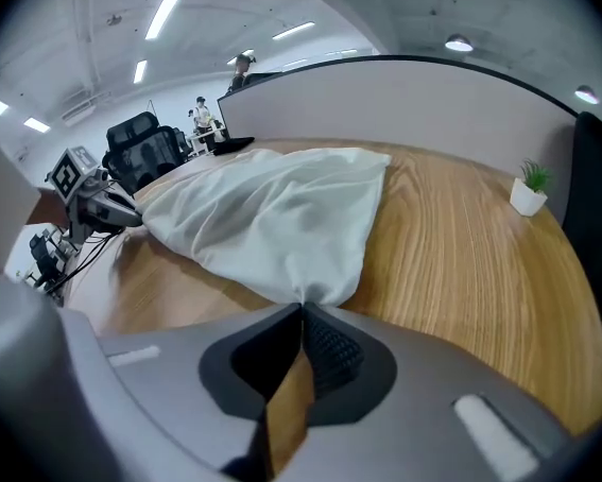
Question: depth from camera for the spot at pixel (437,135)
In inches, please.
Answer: 11.6 in

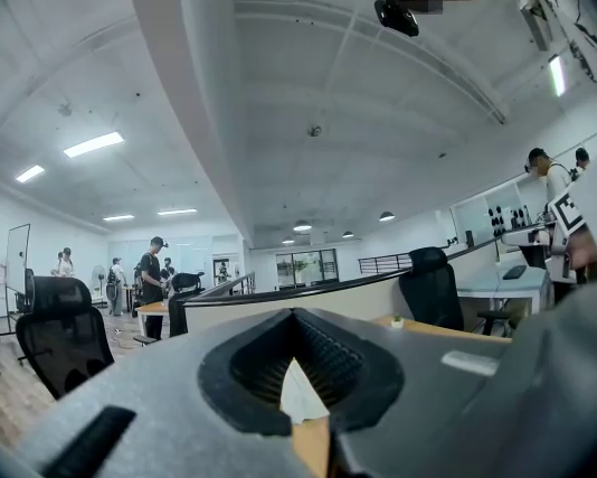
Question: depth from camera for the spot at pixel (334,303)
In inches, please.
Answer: 39.0 in

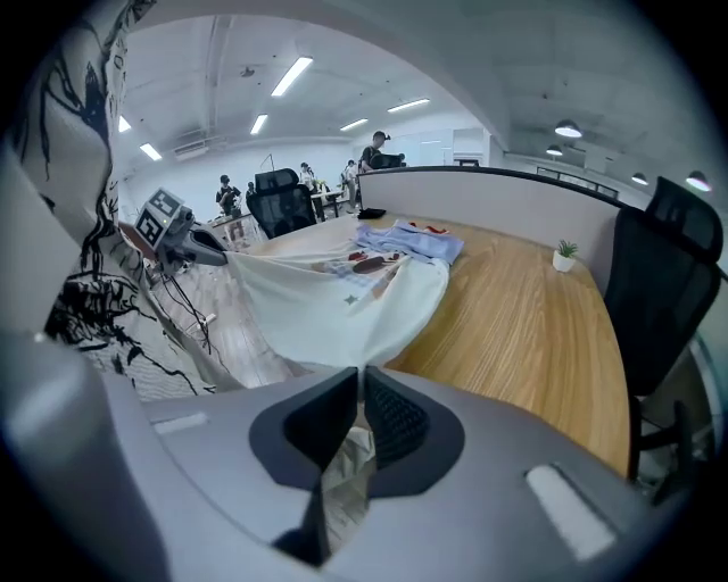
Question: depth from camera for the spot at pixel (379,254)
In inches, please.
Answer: 18.3 in

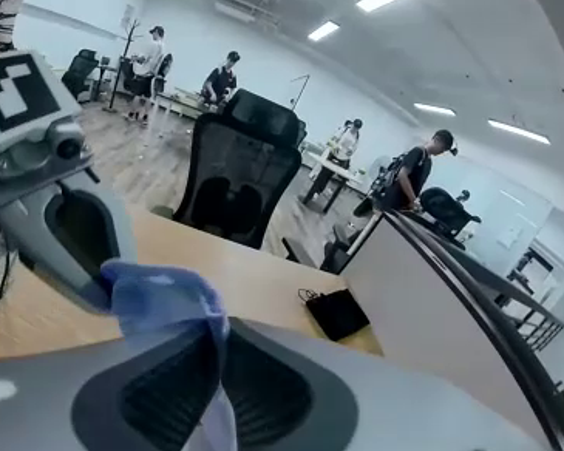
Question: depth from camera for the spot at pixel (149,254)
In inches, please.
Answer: 17.5 in

